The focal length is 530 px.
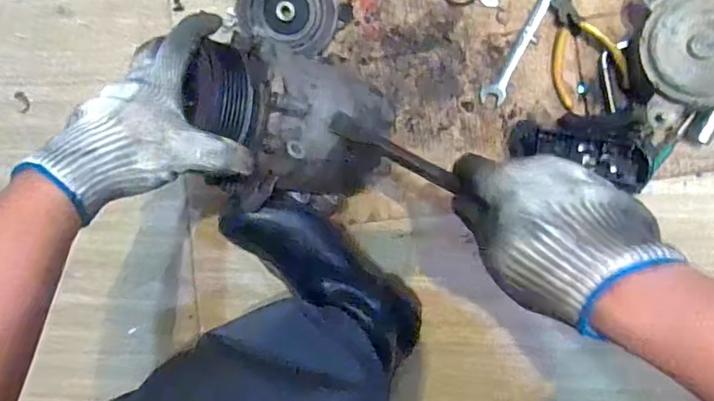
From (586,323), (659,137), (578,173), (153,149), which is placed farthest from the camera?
(659,137)

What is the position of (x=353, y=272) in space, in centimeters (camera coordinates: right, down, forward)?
(-0.2, 6.8, 52.0)

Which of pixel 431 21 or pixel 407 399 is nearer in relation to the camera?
pixel 431 21

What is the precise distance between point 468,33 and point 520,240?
12.39 inches

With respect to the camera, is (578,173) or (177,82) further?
(177,82)

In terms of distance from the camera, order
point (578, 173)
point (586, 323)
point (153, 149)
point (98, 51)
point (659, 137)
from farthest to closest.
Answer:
point (98, 51), point (659, 137), point (153, 149), point (578, 173), point (586, 323)

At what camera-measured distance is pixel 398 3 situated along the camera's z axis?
0.54 meters

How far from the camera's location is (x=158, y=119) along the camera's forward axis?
0.37 m

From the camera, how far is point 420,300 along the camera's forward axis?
0.62m

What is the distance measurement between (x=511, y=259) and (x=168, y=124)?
245 mm

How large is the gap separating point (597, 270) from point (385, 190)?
1.100ft

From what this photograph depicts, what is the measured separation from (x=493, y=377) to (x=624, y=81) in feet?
1.16

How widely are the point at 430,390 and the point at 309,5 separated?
0.45 metres

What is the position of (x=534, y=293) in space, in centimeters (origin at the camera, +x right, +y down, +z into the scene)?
(9.5, 4.9, 28.1)

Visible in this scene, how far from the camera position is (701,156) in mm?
506

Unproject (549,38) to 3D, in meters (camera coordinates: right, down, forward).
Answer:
(0.194, -0.163, 0.512)

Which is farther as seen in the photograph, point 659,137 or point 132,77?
point 659,137

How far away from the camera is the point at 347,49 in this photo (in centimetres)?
56.6

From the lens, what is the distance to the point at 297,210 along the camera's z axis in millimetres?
504

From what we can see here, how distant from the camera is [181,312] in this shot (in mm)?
658

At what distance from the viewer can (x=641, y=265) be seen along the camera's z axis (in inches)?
10.08

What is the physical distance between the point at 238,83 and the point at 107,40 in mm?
290

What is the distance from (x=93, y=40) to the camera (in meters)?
0.62
